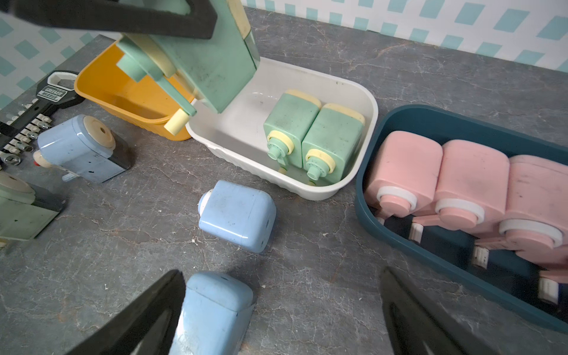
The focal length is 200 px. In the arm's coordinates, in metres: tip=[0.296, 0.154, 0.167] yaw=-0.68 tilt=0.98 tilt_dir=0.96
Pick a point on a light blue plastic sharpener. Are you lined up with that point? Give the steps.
Light blue plastic sharpener: at (214, 308)
Where the gripper would land if lowered straight down: (293, 290)
Error right in the picture ~ -0.063 m
Error up in the picture ~ -0.014 m
Picture right, in the arm's axes = (cos(yaw), sin(yaw)) = (cos(-0.68), sin(-0.68)) = (0.778, -0.629)
Picture up, in the arm's axes = (-sin(yaw), cos(yaw)) = (0.629, 0.778)
Move = error right * picture right + error up * picture up = -0.063 * (0.778, -0.629) + (-0.014) * (0.629, 0.778) = (-0.058, 0.029) m
Goal = tip + move = (0.296, 0.154) + (-0.058, 0.029) = (0.238, 0.183) m
Length of the move = sqrt((-0.058)**2 + 0.029**2) = 0.065 m
Lined up (within 0.02 m)? 0.065 >= 0.02, so no
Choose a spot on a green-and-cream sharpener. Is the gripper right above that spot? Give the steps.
Green-and-cream sharpener: at (214, 61)
Where the gripper would land if lowered straight down: (293, 290)
Error right in the picture ~ -0.048 m
Error up in the picture ~ 0.133 m
Picture right, in the arm's axes = (cos(yaw), sin(yaw)) = (cos(-0.68), sin(-0.68)) = (0.778, -0.629)
Picture up, in the arm's axes = (-sin(yaw), cos(yaw)) = (0.629, 0.778)
Move = error right * picture right + error up * picture up = -0.048 * (0.778, -0.629) + 0.133 * (0.629, 0.778) = (0.046, 0.134) m
Goal = tip + move = (0.296, 0.154) + (0.046, 0.134) = (0.342, 0.288) m
Length of the move = sqrt(0.046**2 + 0.134**2) = 0.142 m
Lined up (within 0.02 m)? 0.142 >= 0.02, so no
